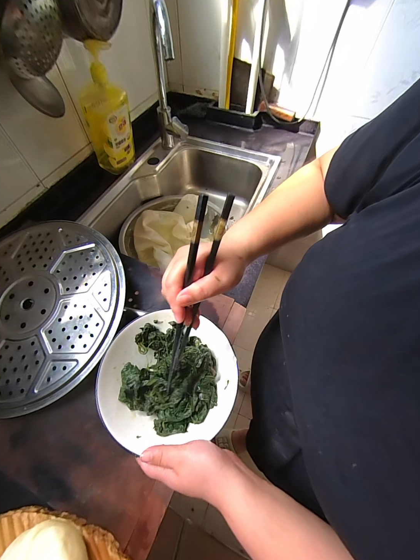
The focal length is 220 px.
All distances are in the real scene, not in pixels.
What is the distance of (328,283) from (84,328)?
1.206 ft

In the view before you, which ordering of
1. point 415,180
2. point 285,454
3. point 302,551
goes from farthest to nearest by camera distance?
point 285,454 > point 302,551 > point 415,180

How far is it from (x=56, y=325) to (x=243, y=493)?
1.189ft

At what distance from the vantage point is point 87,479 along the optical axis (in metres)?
0.302

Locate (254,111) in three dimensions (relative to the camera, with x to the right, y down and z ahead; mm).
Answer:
(161, -609, 838)

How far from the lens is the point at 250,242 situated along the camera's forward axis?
10.39 inches

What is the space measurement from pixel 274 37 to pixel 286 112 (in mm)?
189

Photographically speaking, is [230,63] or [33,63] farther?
[230,63]

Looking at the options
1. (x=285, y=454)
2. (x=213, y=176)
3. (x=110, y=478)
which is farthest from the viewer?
(x=213, y=176)

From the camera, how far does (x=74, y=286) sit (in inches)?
15.92

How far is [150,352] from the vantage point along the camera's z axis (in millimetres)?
372

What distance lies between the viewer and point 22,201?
1.857ft

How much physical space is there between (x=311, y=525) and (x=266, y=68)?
1057 millimetres

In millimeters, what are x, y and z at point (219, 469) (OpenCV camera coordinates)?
(9, 201, 231)

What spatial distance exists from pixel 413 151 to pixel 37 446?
1.822ft

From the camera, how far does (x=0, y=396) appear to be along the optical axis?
1.114 ft

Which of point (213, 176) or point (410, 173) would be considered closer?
point (410, 173)

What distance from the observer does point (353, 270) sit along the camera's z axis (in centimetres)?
18.0

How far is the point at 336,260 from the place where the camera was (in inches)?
7.73

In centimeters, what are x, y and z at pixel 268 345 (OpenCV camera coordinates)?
(9.3, 10.4, 35.4)

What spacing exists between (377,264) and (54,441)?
463 millimetres

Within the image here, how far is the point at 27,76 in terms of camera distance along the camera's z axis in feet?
1.423

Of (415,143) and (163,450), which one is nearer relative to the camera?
(415,143)
